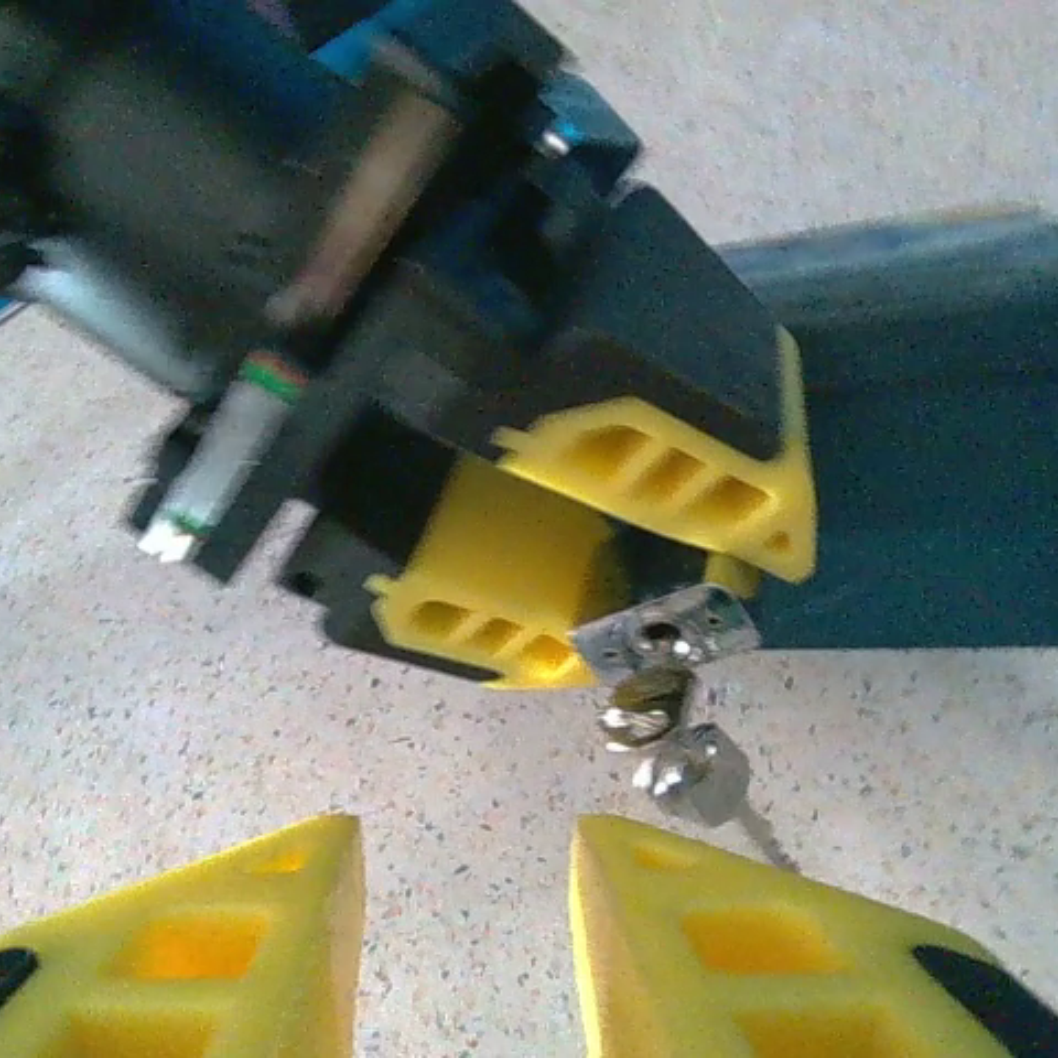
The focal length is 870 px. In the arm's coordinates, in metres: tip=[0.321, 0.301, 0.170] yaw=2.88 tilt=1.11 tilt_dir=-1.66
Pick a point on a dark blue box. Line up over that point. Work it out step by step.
Dark blue box: pixel (946, 441)
Spot straight below the gripper: (673, 1023)
Gap right in the picture ~ 0.078 m
Gap up in the picture ~ 0.081 m
Picture right, in the arm's axes = (cos(yaw), sin(yaw)) = (cos(2.88), sin(2.88)) = (-0.966, 0.259)
Picture up, in the arm's axes = (-sin(yaw), cos(yaw)) = (-0.259, -0.966)
Move = gap right * picture right + gap up * picture up = 0.078 * (-0.966, 0.259) + 0.081 * (-0.259, -0.966) = (-0.096, -0.058) m
New position = tip + move = (0.321, 0.301) + (-0.096, -0.058) = (0.225, 0.243) m
Length of the move = sqrt((-0.096)**2 + (-0.058)**2) = 0.112 m
Already lined up (within 0.02 m)? 0.112 >= 0.02, so no
